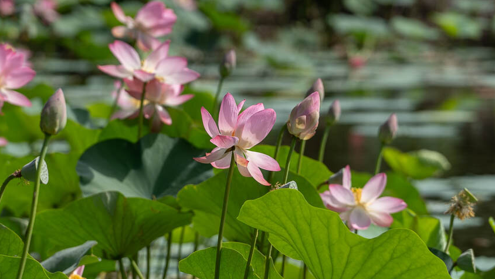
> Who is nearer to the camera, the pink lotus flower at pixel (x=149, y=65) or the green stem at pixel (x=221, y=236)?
The green stem
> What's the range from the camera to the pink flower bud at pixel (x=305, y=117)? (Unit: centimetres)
255cm
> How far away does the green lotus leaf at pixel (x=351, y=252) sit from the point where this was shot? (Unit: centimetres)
242cm
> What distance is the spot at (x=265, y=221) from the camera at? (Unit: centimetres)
245cm
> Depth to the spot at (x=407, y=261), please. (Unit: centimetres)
244cm
